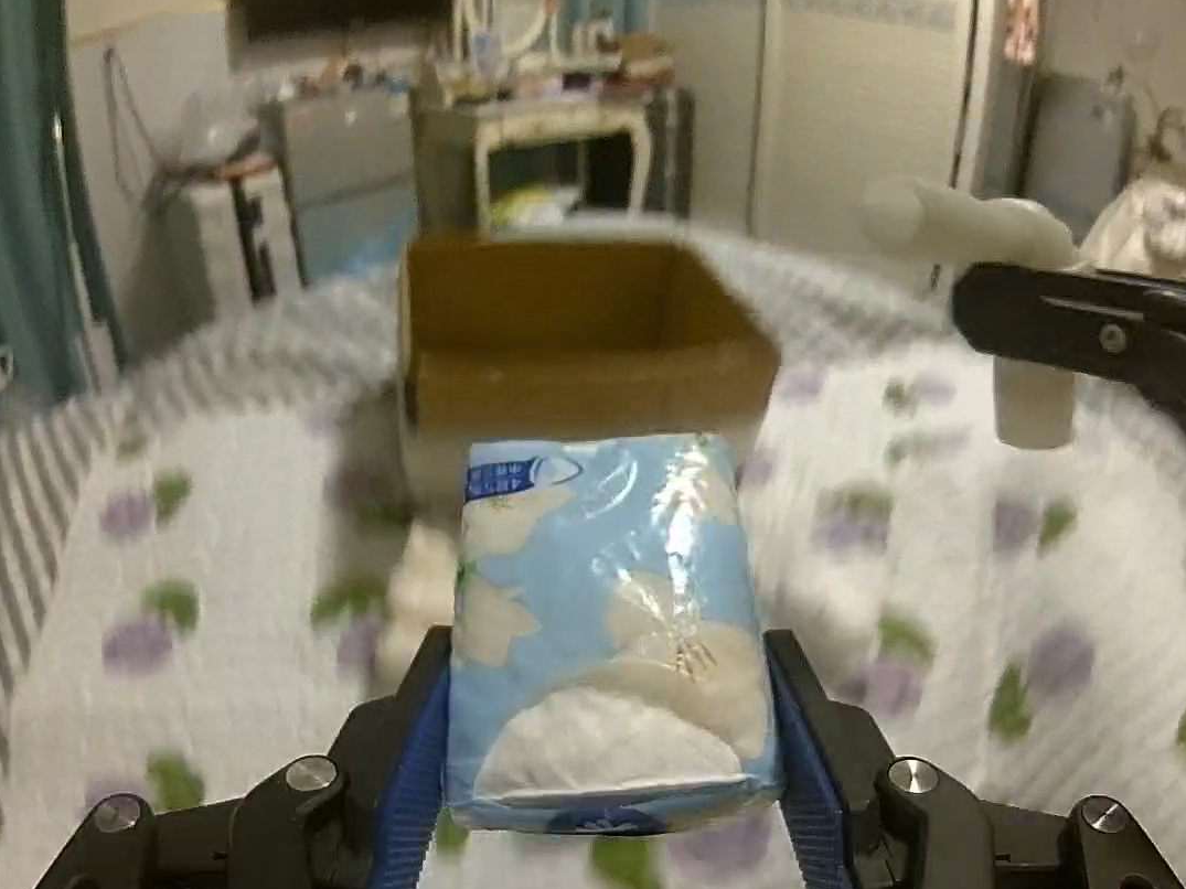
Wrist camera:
Determine the 3D coordinates of the small blue tissue packet in the camera frame, defined as x right, y down, z forward, and express them in cm. (0.1, 3.2, 9.3)
